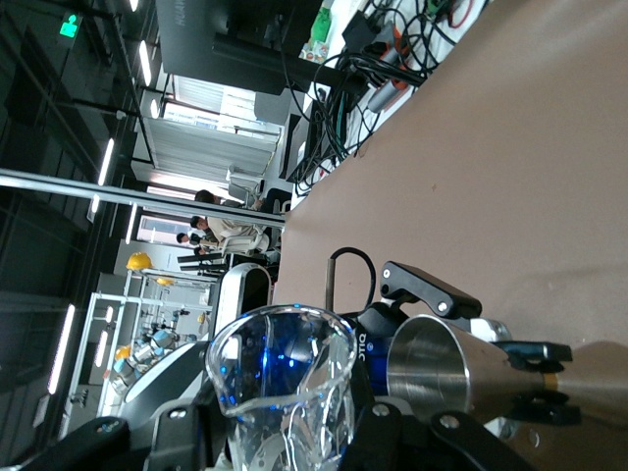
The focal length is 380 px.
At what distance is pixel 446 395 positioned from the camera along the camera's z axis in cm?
16.1

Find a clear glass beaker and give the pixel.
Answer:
(285, 388)

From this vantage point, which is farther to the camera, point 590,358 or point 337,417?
point 590,358

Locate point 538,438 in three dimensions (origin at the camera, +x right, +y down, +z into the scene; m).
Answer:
(0.168, 0.152, 0.285)

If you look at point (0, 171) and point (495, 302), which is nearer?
point (495, 302)

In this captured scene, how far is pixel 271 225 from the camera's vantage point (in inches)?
54.42

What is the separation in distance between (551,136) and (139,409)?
416 mm

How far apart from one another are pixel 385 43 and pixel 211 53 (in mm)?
441

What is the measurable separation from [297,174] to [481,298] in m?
0.87

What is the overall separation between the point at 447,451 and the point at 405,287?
0.14 meters

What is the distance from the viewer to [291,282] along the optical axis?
1.16 m

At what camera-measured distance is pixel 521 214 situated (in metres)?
0.34

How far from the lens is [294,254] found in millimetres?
1176

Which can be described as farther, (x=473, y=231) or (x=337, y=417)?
(x=473, y=231)

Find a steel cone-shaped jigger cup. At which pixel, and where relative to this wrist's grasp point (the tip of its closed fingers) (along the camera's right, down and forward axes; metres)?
(447, 369), offset (0.067, -0.003, -0.002)

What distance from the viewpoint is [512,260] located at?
34.6cm

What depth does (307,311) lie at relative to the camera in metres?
0.16

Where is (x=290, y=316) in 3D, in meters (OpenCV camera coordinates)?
(-0.010, 0.033, 0.157)

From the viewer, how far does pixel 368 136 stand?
2.463 ft
